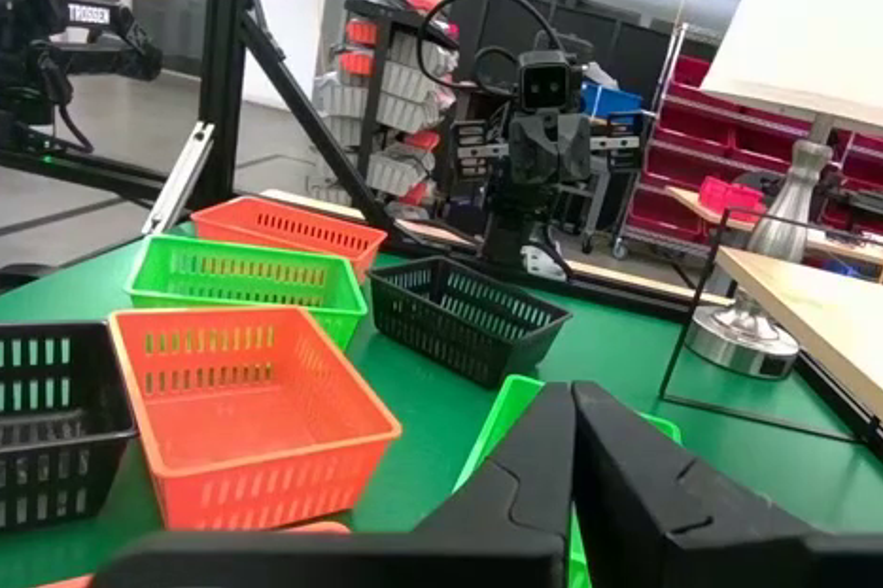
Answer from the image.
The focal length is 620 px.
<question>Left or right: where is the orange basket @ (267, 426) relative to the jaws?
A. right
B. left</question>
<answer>B</answer>
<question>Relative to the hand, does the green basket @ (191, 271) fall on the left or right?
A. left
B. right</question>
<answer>A</answer>
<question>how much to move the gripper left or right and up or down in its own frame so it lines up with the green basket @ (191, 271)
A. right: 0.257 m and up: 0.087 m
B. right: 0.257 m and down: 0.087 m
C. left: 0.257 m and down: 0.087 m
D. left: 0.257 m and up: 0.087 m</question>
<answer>C</answer>
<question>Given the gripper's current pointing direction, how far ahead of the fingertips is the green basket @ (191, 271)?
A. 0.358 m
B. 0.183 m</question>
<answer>A</answer>
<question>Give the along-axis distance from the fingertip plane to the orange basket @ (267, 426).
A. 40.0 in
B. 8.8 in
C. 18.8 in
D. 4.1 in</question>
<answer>B</answer>
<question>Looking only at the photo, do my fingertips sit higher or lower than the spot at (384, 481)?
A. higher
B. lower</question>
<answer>A</answer>
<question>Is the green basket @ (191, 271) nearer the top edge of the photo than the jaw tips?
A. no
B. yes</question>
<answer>B</answer>
